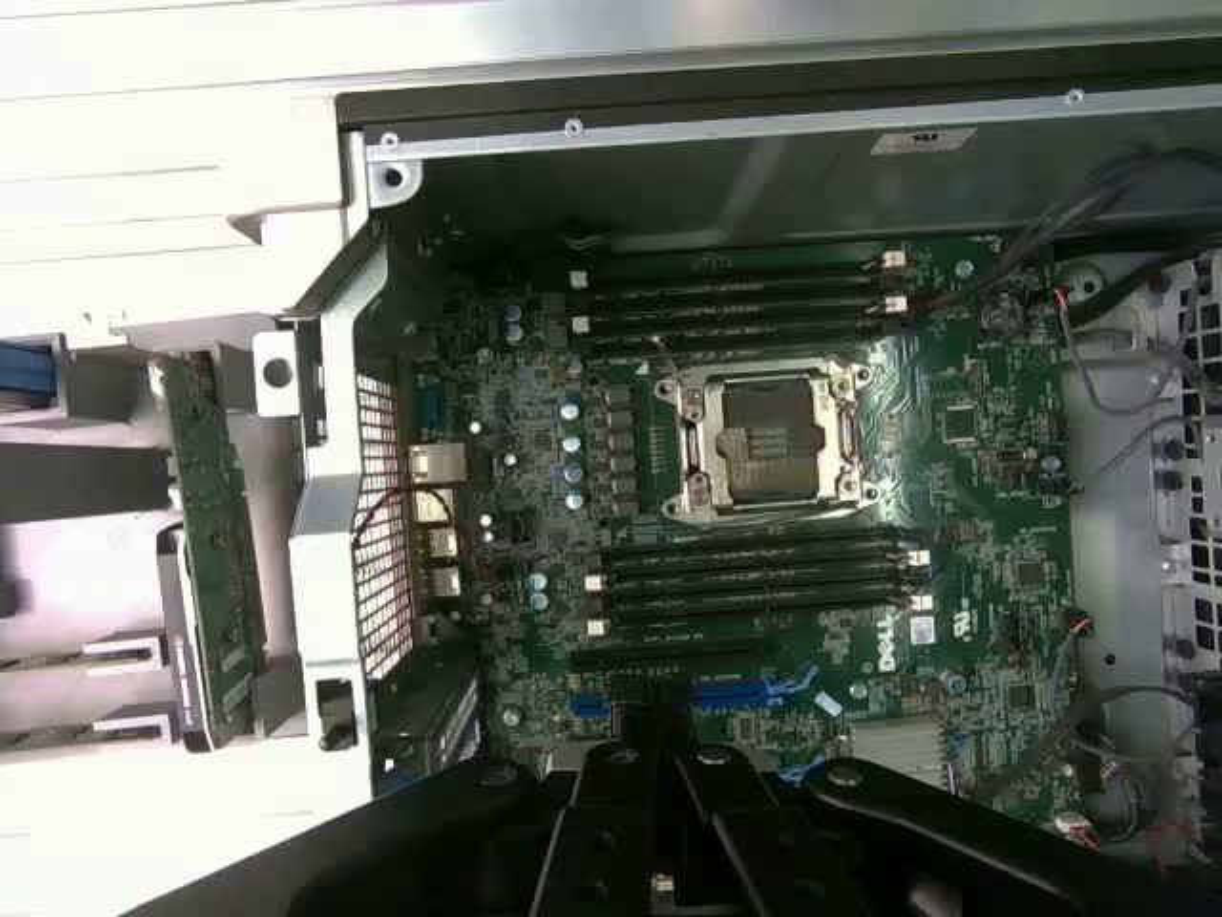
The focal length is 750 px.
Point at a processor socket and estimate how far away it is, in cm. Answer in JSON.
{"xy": [770, 438], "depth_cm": 35.3}
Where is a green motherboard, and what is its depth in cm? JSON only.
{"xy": [867, 606], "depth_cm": 35.6}
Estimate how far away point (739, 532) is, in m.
0.356
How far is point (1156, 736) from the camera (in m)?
0.362
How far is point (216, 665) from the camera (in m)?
0.299
